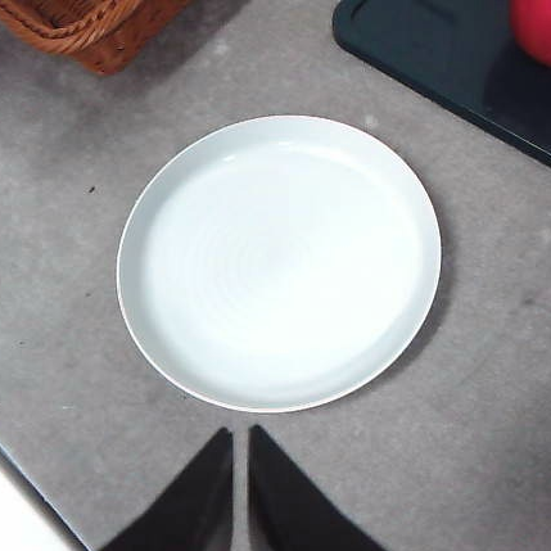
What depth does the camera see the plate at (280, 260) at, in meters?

0.345

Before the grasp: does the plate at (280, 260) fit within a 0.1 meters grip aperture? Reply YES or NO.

NO

